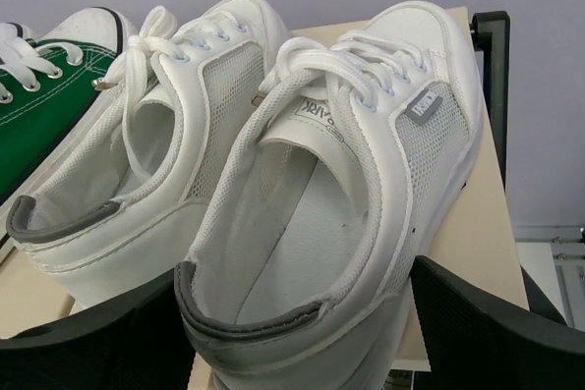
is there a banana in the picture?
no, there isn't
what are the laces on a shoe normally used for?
tightening it on the foot
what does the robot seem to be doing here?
handling a shoe
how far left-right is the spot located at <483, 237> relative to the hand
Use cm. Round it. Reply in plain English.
It's 8 cm right.
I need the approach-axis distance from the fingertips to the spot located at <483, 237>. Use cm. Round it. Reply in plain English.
Still 3 cm.
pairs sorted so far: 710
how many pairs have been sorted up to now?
710 pairs
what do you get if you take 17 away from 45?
taking 17 away from 45 leaves 28.
